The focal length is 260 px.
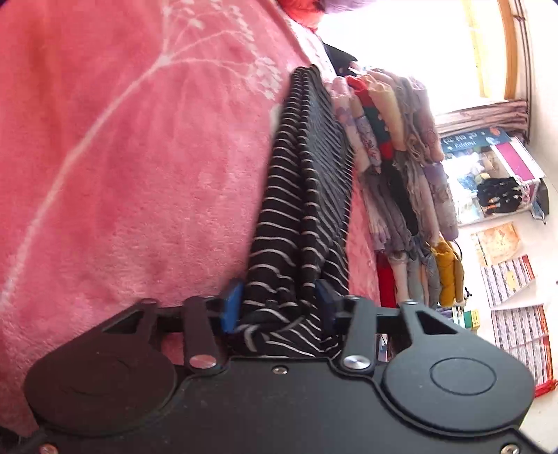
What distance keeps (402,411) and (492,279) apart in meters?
2.092

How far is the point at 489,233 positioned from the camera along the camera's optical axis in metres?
1.629

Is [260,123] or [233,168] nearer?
[233,168]

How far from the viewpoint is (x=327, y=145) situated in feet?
0.957

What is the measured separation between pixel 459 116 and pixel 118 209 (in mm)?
2682

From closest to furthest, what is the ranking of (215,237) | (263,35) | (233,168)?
(215,237)
(233,168)
(263,35)

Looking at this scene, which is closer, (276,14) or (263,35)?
(263,35)

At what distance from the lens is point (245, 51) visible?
0.209 metres

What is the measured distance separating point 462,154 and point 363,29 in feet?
5.159

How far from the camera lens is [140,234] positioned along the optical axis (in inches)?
3.80

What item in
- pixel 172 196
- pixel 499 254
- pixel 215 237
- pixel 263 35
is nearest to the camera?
pixel 172 196

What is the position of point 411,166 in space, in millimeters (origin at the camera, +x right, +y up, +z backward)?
(320, 141, -567)

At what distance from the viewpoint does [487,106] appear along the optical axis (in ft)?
5.553

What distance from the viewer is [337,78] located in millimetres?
594

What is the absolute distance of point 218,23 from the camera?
0.174 metres

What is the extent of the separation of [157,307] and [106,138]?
0.070m

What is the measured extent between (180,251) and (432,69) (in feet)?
10.232

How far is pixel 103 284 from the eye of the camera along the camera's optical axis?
0.250 ft

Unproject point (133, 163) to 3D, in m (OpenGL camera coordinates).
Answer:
(-0.064, 0.026, -0.096)

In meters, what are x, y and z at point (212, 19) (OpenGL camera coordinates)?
(-0.059, 0.176, -0.166)

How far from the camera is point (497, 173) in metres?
1.642

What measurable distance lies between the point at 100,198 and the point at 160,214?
0.104 ft

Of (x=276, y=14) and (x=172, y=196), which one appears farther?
(x=276, y=14)
